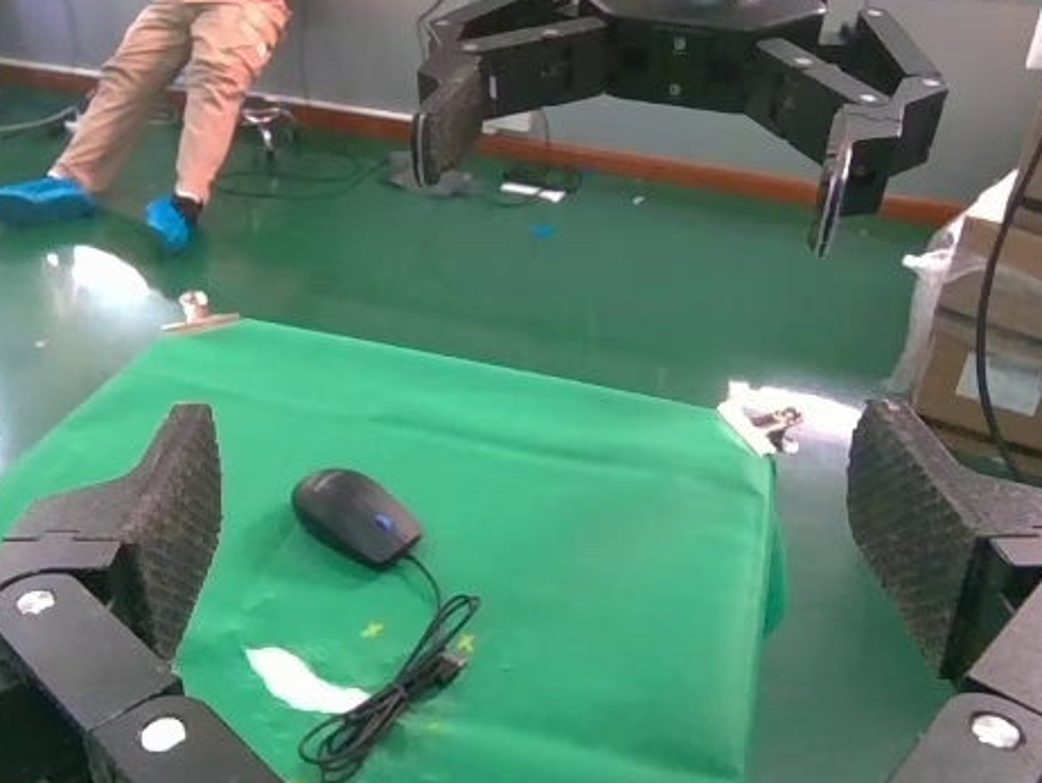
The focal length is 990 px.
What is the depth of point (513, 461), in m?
0.818
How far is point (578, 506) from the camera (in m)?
0.774
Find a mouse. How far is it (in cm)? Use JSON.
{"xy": [355, 517], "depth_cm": 71.6}
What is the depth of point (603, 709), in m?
0.614
